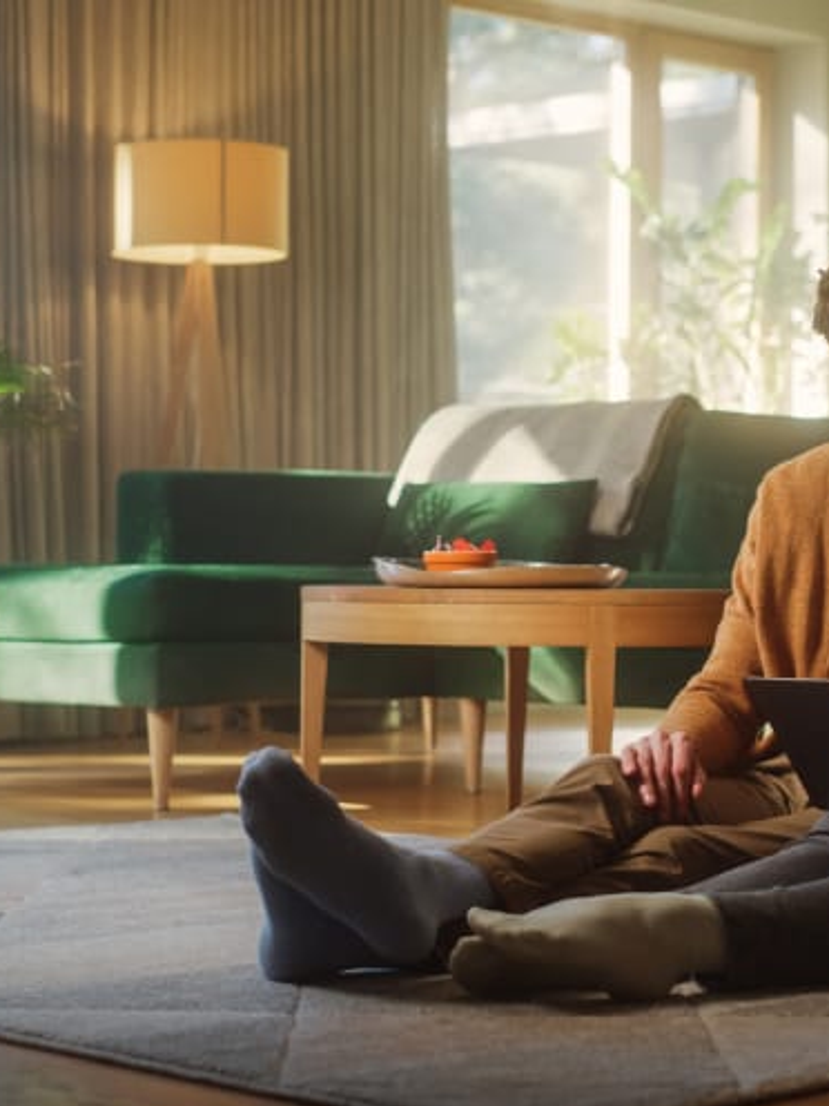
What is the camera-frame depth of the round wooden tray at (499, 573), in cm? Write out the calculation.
Edge pixels: (375, 572), (625, 578)
True size across the view ≈ 39.0 cm
Apparent size = √((625 − 375)² + (578 − 572)²) = 250 px
Focal length ≈ 2490 px
Depth = focal length × true size ÷ apparent size = 2490 × 39.0 ÷ 250 = 388.4 cm
